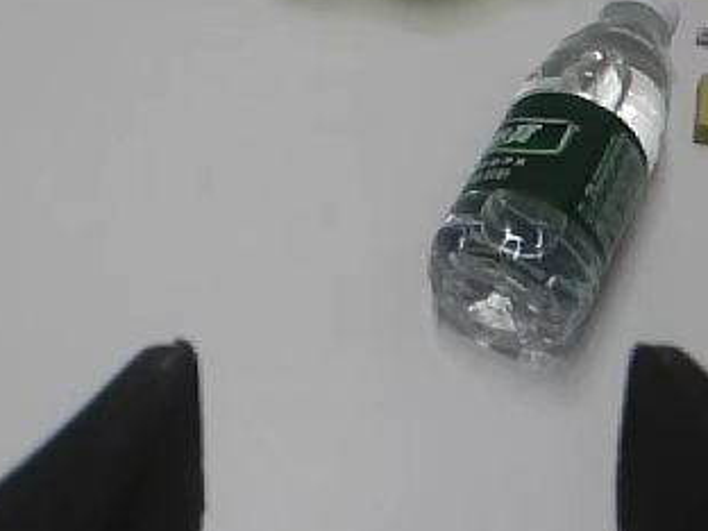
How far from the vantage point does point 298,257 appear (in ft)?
1.416

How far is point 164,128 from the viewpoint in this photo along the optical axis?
472mm

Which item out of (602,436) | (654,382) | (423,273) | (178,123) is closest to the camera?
(654,382)

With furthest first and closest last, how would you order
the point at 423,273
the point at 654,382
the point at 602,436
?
the point at 423,273 > the point at 602,436 > the point at 654,382

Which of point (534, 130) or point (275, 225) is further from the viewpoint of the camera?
point (275, 225)

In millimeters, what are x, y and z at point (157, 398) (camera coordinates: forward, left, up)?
(105, 18, -12)

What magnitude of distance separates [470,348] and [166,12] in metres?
0.224

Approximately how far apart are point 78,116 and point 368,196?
0.131m

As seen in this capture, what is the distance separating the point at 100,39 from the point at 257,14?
7.2 centimetres

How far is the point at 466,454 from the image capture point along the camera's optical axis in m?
0.384

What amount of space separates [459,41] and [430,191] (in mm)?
91

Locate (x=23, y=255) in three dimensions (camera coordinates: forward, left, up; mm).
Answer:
(433, 126, 4)

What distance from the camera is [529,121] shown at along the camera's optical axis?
404 millimetres

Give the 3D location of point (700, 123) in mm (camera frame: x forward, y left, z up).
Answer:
(460, -145, 59)

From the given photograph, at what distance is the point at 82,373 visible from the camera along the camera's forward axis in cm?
40.2

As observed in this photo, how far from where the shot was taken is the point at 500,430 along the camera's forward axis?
38.9 centimetres

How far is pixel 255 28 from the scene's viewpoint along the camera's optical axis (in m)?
0.508

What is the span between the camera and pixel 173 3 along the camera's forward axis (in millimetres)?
518

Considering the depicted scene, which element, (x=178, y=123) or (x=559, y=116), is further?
(x=178, y=123)

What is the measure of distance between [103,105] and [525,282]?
0.209 metres

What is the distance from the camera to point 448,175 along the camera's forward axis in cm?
45.5

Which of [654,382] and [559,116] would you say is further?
[559,116]

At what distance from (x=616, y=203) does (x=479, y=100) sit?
0.344 feet
